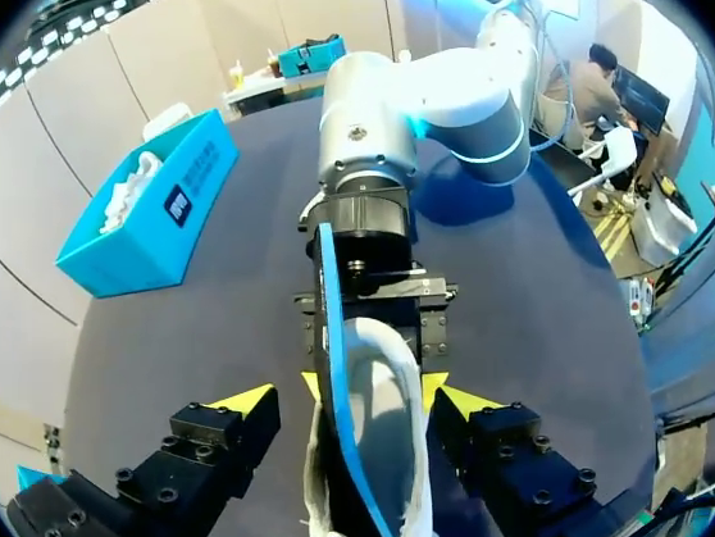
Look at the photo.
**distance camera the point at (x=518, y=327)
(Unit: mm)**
Approx. 248 millimeters.

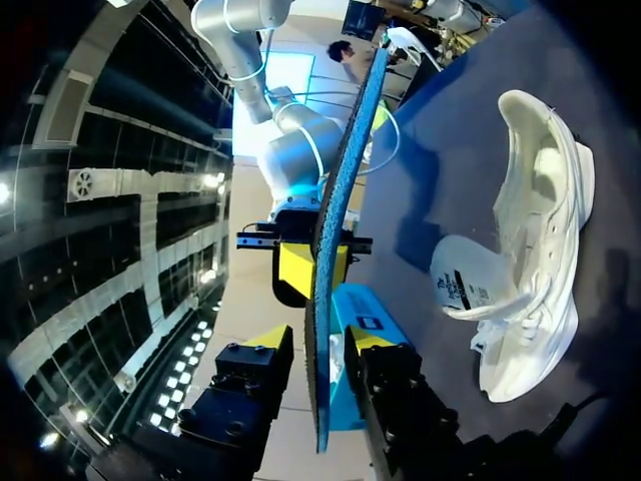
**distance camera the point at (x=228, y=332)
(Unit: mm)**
Approx. 2242 millimeters.

